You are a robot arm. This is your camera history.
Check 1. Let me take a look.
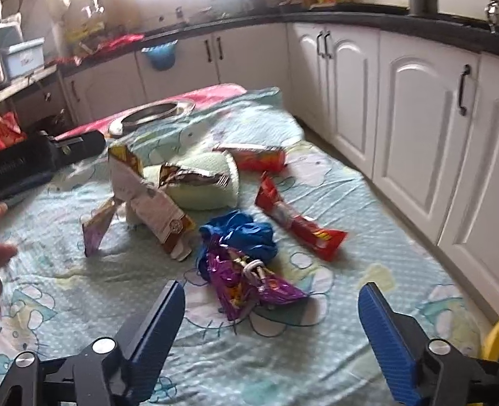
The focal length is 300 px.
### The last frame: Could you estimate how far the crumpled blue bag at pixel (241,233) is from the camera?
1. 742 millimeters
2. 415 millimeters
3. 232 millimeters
3

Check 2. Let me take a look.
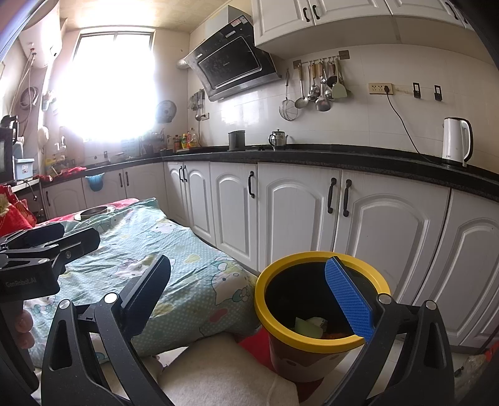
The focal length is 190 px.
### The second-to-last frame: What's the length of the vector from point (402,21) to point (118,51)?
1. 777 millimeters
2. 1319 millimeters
2

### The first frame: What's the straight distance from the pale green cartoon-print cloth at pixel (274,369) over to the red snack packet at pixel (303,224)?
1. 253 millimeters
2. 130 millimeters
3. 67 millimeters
2

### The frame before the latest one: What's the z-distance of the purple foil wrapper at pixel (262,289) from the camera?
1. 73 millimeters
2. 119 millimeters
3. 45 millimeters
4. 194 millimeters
4

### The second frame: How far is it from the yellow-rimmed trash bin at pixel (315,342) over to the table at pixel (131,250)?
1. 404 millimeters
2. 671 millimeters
1

